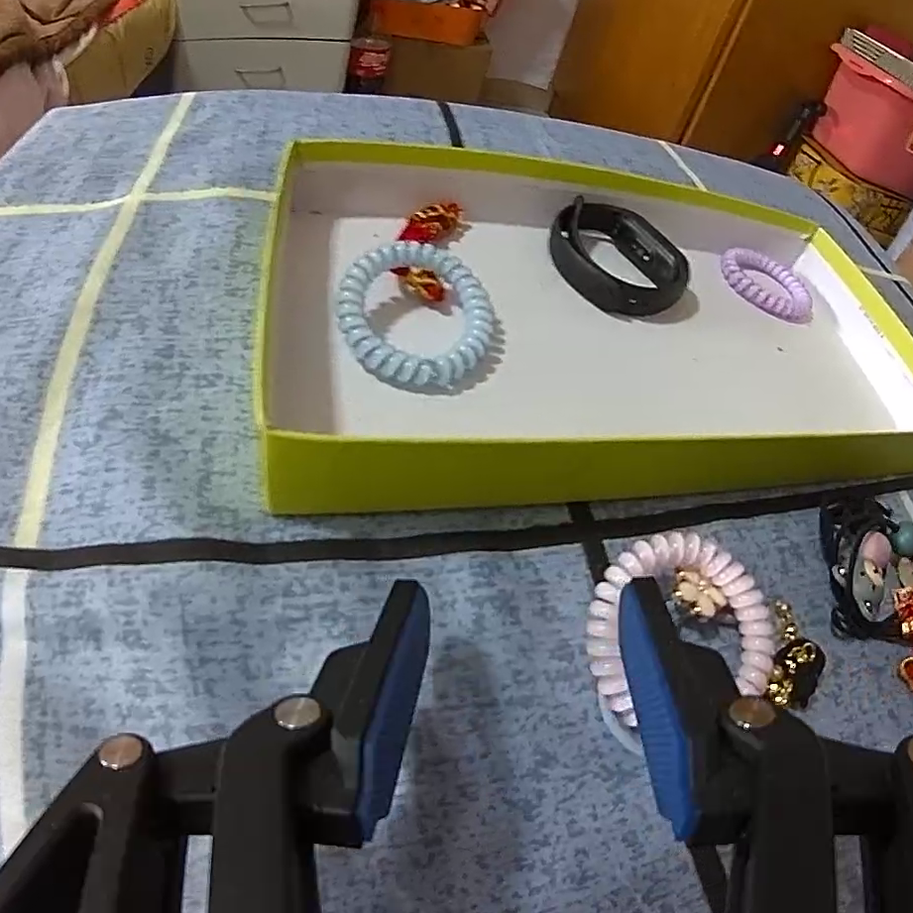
If this photo were flipped left-to-right, on which side would the shallow lime-green box near x=708, y=395 appear, right or left?
left

If you read the image row by row starting at the bottom edge, which of the red charm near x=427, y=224 or the light blue coil comes up first?
the light blue coil

